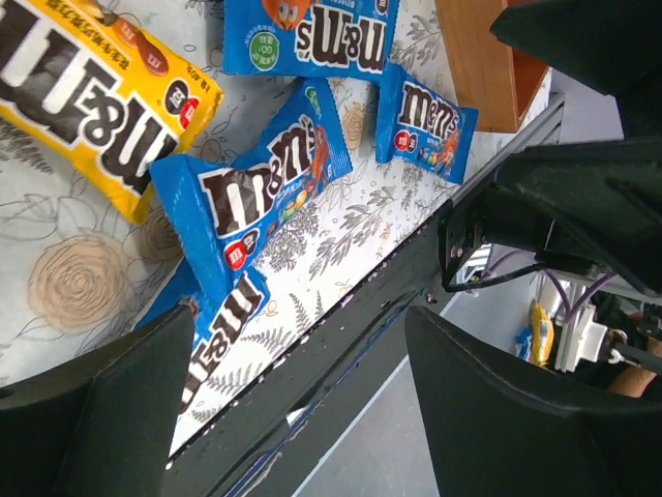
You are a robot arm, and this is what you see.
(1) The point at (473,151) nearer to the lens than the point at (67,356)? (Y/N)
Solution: N
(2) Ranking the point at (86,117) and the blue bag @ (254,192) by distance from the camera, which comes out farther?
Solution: The blue bag @ (254,192)
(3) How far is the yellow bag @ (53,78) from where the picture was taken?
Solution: 120 millimeters
